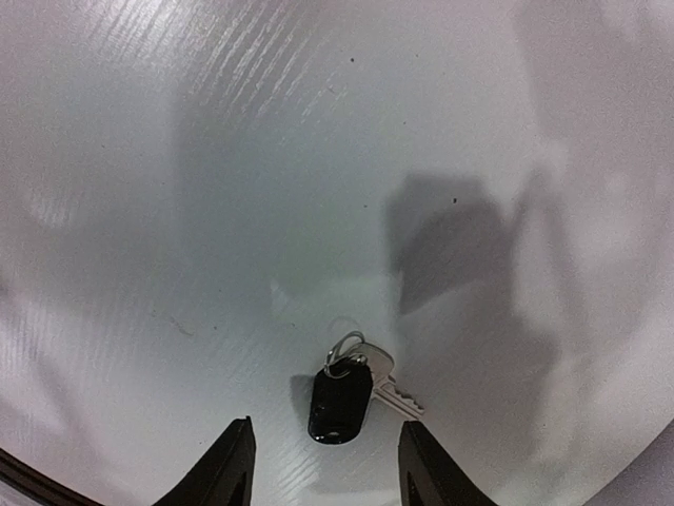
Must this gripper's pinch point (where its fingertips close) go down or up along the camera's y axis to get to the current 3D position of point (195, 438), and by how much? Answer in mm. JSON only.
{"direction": "down", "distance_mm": 30}

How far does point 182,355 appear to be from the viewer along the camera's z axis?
121mm

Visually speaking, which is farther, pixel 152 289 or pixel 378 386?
pixel 378 386

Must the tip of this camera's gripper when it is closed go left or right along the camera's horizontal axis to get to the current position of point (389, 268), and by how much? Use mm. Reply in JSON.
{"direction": "right", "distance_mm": 19}

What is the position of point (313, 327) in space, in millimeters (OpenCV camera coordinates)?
(-5, 25, 121)

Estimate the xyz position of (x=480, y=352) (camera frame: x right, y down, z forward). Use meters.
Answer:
(0.062, 0.040, 0.134)

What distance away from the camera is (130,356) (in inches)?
4.73

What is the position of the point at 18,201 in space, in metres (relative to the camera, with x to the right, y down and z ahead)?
(-0.108, -0.018, 0.093)

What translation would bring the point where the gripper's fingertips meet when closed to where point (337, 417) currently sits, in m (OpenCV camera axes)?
(0.004, 0.013, 0.040)

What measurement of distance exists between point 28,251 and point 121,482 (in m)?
0.140

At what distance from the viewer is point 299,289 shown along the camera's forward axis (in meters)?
0.115

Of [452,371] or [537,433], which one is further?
[537,433]

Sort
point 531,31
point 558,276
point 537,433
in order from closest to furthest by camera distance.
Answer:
point 531,31
point 558,276
point 537,433

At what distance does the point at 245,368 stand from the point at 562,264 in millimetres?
129

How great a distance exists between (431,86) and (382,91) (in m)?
0.015

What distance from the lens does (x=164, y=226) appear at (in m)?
0.103

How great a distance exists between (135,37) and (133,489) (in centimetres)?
21.9

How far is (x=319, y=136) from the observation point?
0.098m

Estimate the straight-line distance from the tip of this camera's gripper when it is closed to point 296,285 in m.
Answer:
0.048

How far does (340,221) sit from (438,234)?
0.032 m

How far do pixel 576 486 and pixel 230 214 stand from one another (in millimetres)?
345

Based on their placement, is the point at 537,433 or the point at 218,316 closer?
the point at 218,316

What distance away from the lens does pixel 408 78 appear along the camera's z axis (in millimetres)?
93

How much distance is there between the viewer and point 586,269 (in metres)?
0.125

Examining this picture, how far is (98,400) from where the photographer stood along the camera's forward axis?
12.8 centimetres

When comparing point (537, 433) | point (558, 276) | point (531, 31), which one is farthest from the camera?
point (537, 433)

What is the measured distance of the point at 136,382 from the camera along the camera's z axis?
0.125 m
